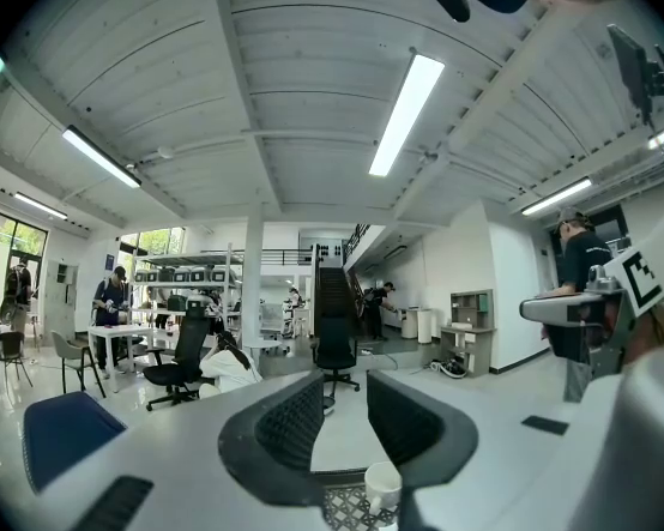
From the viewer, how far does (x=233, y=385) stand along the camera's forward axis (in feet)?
3.916

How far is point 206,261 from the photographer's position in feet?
8.554

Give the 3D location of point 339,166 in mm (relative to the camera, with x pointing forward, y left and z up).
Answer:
(2211, -90, 1296)

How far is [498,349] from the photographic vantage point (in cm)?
188.2

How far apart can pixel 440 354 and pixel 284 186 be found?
388.6 cm

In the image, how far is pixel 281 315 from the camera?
2974 mm

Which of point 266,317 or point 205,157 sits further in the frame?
point 266,317

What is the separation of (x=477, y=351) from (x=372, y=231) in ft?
10.603

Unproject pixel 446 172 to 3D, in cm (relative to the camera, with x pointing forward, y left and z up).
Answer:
(208.0, -153.3, 131.1)

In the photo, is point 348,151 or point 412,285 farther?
point 412,285

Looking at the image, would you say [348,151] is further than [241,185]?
No

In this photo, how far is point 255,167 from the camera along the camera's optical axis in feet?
6.281

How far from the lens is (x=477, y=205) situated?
8.171 feet

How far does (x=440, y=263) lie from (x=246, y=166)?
391.3cm

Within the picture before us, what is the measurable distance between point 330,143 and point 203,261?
2536 millimetres

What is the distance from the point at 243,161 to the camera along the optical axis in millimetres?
2023

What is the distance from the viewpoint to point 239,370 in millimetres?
1287

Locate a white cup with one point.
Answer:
(381,486)
